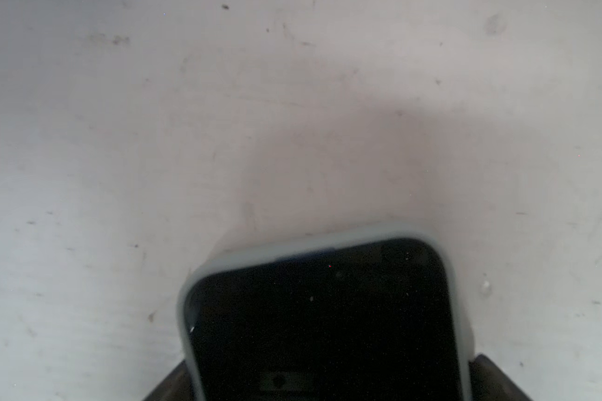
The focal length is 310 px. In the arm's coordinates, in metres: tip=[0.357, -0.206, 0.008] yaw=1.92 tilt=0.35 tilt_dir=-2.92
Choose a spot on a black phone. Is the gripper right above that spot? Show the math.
Black phone: at (328, 344)
Spot straight below the gripper: (333, 370)
Error right in the picture ≈ -0.001 m
Error up in the picture ≈ 0.015 m
Picture right, in the arm's axes = (cos(yaw), sin(yaw)) = (cos(1.92), sin(1.92)) = (-0.342, 0.940)
Picture up, in the arm's axes = (-sin(yaw), cos(yaw)) = (-0.940, -0.342)
Move = error right · picture right + error up · picture up = -0.001 · (-0.342, 0.940) + 0.015 · (-0.940, -0.342) = (-0.014, -0.006) m
New position = tip + move = (0.357, -0.206) + (-0.014, -0.006) = (0.343, -0.212) m
Length of the move = √((-0.014)² + (-0.006)²) = 0.015 m
Lined up (within 0.02 m)? 0.015 < 0.02, so yes
